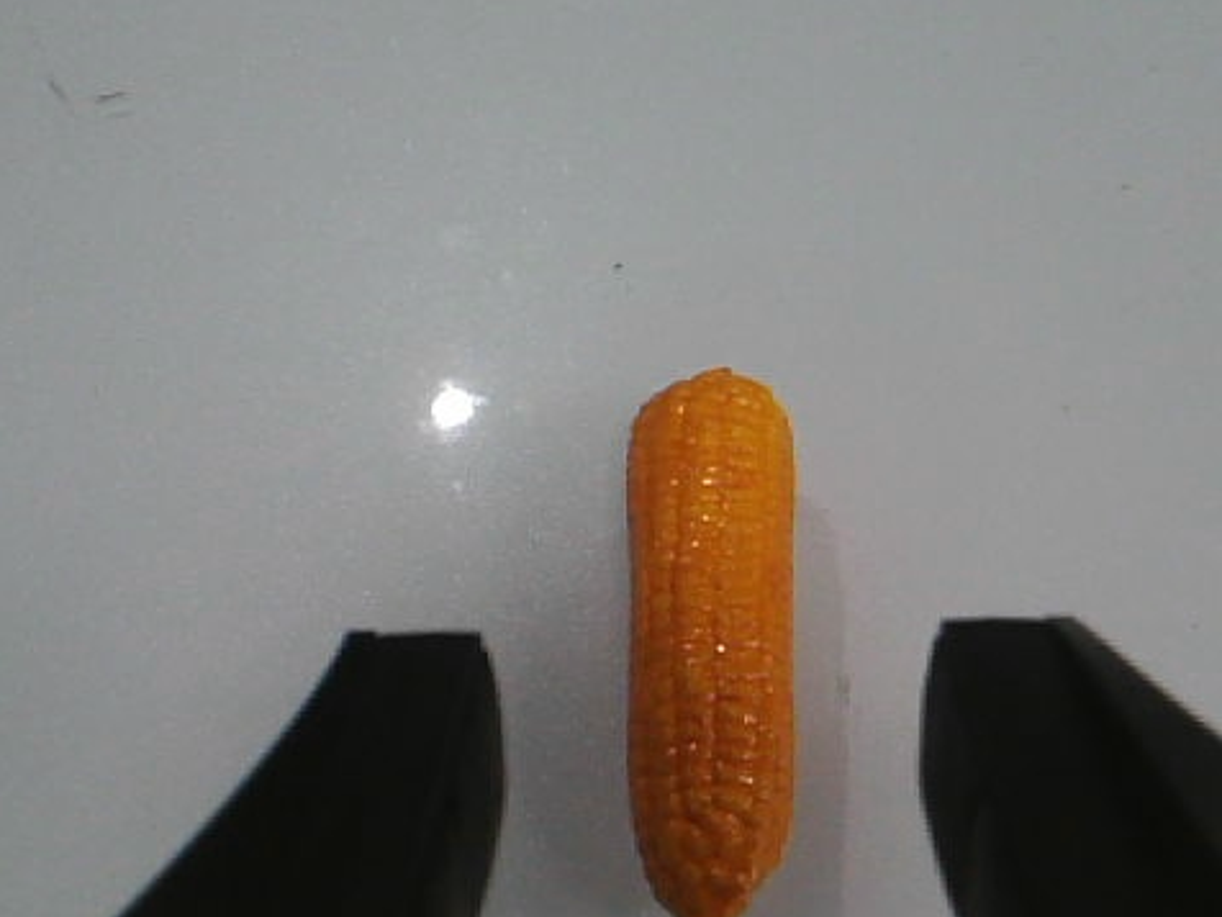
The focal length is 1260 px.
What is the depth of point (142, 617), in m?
0.350
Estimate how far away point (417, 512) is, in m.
0.362
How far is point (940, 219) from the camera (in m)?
0.404
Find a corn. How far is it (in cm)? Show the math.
Location: (709, 455)
Endpoints: (632, 655), (791, 655)
Apparent size = 791 - 632 = 159 px
Physical size: about 3.8 cm
Distance = focal length * physical size / apparent size = 1260 * 3.8 / 159 = 30.1 cm
